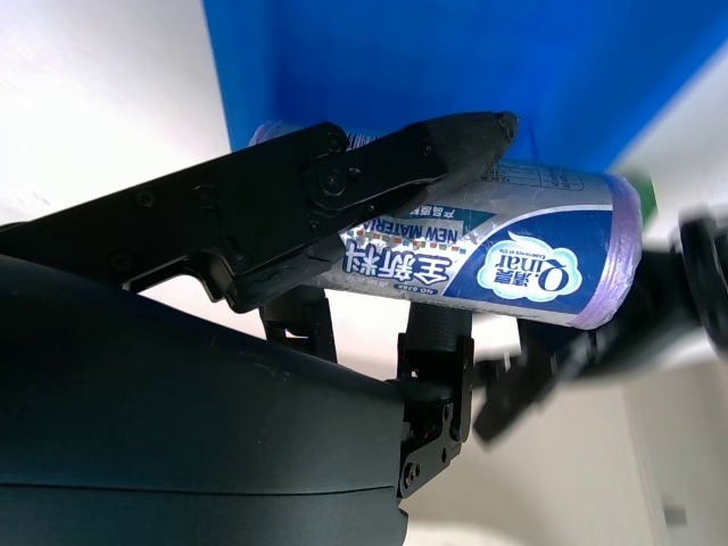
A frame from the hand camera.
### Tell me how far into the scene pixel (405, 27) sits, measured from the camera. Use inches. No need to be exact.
8 inches.

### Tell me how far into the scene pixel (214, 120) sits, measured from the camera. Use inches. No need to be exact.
10 inches.

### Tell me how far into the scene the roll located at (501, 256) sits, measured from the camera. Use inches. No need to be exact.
4 inches.

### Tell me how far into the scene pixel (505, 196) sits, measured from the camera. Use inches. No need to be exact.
4 inches.

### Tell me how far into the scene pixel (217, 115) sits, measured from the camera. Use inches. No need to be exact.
10 inches.

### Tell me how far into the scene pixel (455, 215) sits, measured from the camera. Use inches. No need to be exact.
4 inches.

